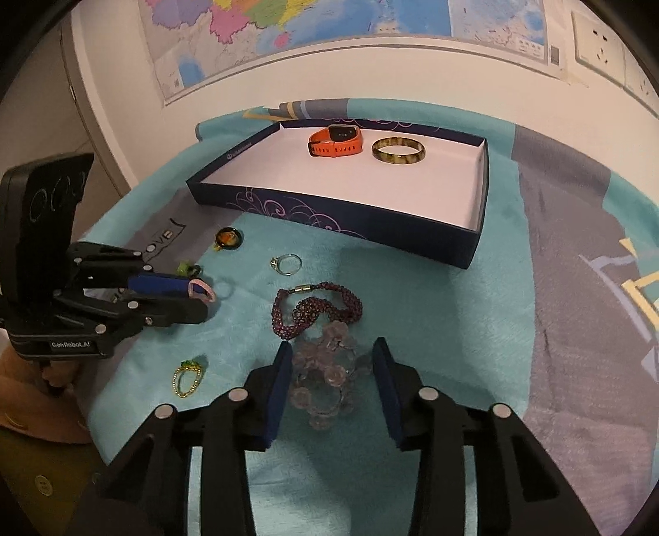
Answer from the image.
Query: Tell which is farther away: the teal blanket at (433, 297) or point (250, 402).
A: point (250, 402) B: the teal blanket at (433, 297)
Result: B
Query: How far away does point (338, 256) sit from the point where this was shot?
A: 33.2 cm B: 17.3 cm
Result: B
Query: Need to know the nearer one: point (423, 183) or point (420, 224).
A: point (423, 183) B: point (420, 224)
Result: B
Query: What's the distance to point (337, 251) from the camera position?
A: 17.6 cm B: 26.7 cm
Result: A
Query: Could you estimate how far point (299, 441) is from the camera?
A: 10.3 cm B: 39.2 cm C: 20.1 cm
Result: A
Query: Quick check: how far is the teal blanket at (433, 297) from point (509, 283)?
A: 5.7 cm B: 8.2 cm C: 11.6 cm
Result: A
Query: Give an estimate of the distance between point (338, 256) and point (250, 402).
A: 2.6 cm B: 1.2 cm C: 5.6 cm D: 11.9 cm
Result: D
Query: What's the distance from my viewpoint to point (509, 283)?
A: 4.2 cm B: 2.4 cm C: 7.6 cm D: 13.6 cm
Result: D
